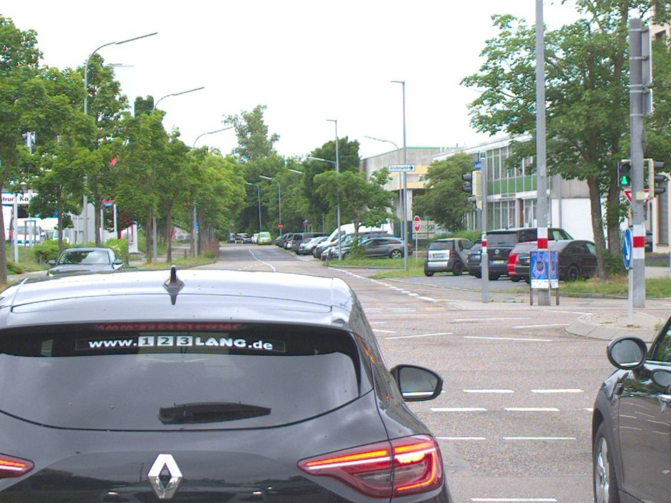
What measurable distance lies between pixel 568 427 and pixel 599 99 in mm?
40962

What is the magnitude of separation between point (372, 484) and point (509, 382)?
16.4 meters

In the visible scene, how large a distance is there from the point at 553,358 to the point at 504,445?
9.51 m

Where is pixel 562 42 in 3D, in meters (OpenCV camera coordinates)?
(6.45, -5.90, 57.10)

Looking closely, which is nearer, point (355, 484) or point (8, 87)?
point (355, 484)

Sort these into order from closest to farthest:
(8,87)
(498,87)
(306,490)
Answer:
(306,490) < (8,87) < (498,87)

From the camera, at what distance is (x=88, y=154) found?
67.8m

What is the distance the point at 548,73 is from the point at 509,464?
44.2m

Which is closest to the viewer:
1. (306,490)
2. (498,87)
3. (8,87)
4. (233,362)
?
(306,490)

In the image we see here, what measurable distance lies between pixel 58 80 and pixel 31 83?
752 millimetres

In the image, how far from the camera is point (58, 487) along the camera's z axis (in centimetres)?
534

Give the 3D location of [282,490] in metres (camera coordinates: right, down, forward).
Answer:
(-0.14, 0.64, 5.40)

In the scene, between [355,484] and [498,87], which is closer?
[355,484]

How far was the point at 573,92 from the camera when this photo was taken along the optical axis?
190 feet

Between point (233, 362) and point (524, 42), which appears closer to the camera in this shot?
point (233, 362)

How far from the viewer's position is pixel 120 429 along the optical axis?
17.7 feet

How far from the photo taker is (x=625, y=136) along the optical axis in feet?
190

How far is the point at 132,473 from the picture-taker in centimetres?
538

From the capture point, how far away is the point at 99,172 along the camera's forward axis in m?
67.1

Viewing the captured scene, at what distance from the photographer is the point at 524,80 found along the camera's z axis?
5885 cm

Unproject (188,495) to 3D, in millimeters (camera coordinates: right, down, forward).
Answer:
(-393, 650, 5339)

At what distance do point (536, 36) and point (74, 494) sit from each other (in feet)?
172

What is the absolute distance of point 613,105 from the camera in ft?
184
